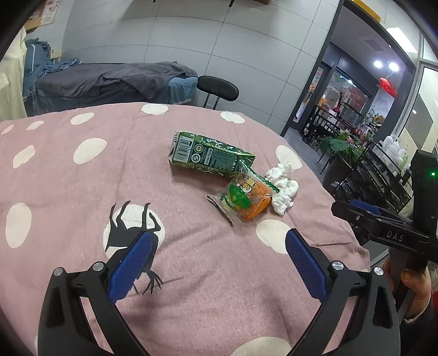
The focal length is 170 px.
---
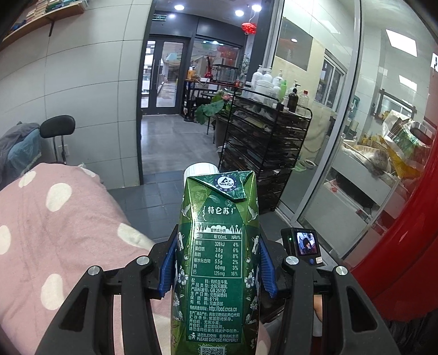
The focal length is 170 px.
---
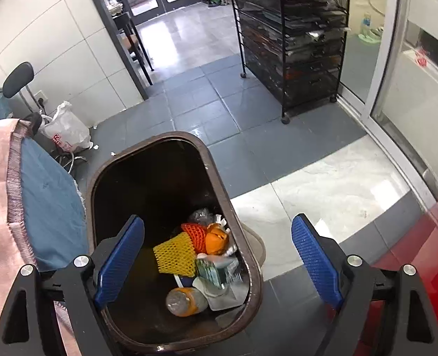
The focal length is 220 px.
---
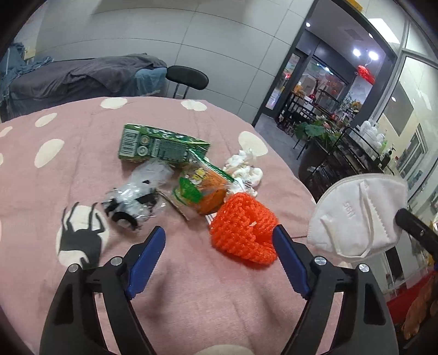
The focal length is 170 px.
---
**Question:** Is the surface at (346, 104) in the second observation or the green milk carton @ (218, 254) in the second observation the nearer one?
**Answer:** The green milk carton @ (218, 254) in the second observation

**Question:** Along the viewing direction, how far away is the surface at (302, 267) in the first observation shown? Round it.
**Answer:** 0.08 m

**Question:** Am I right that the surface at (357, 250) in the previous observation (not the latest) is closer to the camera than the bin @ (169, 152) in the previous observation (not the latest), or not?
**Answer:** No

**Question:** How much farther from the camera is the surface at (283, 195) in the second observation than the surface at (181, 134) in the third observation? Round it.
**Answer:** 1.18 m

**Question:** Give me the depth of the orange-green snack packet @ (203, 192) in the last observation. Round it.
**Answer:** 0.19 m

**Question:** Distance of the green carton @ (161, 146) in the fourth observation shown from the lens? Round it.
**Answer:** 0.20 m

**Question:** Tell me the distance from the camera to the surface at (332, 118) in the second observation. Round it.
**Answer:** 2.16 m

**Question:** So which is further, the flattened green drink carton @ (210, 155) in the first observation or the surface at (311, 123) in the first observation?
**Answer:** The surface at (311, 123) in the first observation

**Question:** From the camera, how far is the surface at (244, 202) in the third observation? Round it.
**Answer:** 0.82 m

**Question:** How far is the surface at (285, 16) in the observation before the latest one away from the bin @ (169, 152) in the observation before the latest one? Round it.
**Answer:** 0.63 m

